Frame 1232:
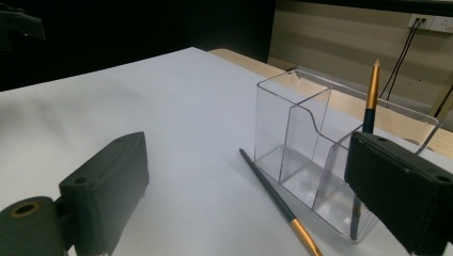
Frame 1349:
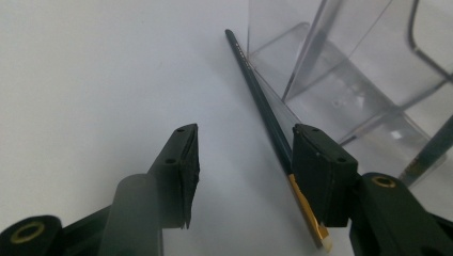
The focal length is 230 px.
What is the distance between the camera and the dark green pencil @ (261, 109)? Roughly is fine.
15 cm
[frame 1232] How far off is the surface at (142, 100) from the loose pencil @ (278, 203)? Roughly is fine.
29 cm
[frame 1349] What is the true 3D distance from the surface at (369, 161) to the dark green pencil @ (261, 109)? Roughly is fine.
7 cm
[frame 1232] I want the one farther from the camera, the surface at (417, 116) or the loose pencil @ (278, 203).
the loose pencil @ (278, 203)
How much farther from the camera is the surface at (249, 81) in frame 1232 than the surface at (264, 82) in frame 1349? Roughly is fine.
30 cm
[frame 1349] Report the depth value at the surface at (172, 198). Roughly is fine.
7 cm
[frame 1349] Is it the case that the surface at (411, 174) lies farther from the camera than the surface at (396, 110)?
no
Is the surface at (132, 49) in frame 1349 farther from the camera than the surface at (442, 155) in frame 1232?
no
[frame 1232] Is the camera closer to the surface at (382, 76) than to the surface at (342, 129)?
no
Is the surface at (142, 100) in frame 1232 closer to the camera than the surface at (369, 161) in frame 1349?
no
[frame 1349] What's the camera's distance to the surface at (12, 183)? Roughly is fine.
14 cm
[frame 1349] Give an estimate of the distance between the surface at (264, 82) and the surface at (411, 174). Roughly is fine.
9 cm
